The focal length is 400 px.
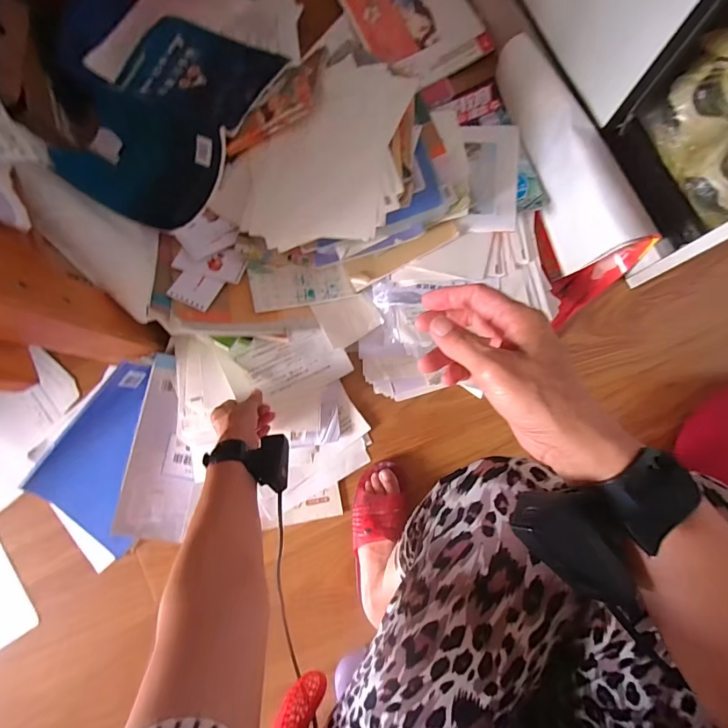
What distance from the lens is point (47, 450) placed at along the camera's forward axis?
65.9 cm

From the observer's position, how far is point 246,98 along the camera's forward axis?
2.268 feet

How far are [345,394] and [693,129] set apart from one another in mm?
629

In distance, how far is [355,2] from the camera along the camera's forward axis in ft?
2.429

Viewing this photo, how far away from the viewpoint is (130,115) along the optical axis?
2.299 ft

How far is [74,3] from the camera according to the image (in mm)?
723

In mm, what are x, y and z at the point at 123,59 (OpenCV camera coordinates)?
(-438, -555, 739)

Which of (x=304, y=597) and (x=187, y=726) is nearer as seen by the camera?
(x=187, y=726)

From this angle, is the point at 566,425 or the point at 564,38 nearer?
the point at 566,425

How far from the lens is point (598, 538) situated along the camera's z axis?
0.712 ft

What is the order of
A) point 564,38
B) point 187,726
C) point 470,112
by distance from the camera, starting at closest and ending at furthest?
1. point 187,726
2. point 564,38
3. point 470,112

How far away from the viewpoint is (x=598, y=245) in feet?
1.939

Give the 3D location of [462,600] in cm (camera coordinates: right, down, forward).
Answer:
(6.9, 16.6, 27.4)

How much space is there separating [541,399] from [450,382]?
0.083m

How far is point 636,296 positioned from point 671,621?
59.2 cm

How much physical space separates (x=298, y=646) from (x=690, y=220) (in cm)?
87.5

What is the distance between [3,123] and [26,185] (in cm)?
7.1

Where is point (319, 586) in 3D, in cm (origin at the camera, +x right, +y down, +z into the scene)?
(-7.4, 36.9, 64.9)

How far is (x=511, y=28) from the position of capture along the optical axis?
68.3 centimetres

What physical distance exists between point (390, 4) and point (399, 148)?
343 millimetres

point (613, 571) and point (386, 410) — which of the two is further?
point (386, 410)

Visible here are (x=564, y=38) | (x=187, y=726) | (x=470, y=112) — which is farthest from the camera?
(x=470, y=112)

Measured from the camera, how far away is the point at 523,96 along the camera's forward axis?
0.656 meters
